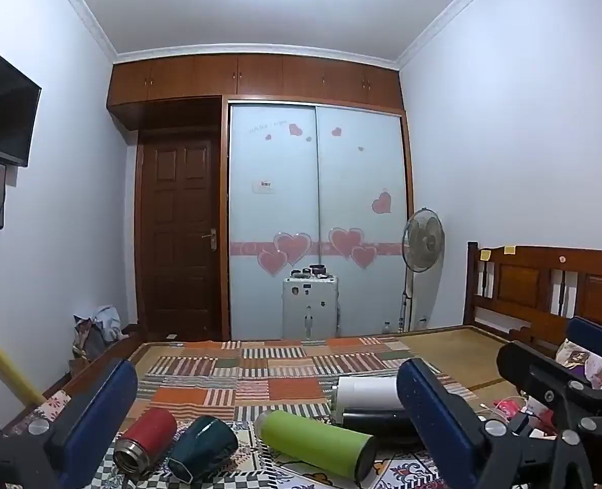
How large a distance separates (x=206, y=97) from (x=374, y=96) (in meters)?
1.43

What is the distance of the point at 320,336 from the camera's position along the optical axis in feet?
6.67

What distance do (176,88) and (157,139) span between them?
0.76 meters

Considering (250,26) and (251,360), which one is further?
(250,26)

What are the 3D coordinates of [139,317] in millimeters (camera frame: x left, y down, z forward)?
(1586, 709, 2737)

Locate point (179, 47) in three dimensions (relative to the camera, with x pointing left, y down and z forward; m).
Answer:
(0.971, -1.719, 2.149)

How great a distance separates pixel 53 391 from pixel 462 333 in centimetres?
239.4

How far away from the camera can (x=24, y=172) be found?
3.622ft

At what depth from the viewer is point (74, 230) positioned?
5.608 ft

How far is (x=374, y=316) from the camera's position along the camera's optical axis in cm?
249.9

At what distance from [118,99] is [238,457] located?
8.959ft

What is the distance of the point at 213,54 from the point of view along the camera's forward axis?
7.345 ft

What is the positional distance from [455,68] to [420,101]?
1.811ft

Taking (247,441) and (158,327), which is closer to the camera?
(247,441)

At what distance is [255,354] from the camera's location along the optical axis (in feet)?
4.44

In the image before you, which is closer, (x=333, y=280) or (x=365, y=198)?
(x=333, y=280)

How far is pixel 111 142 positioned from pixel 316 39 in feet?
6.46

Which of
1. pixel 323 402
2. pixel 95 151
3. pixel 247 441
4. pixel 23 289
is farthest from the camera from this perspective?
pixel 95 151

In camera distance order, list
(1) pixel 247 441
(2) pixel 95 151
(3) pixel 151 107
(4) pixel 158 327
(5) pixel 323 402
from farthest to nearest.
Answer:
(4) pixel 158 327 → (3) pixel 151 107 → (2) pixel 95 151 → (5) pixel 323 402 → (1) pixel 247 441

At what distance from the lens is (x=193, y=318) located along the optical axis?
9.284 ft

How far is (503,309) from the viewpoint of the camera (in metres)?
1.45

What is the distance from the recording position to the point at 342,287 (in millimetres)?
2464

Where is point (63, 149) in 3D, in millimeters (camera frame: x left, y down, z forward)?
(1476, -653, 1509)
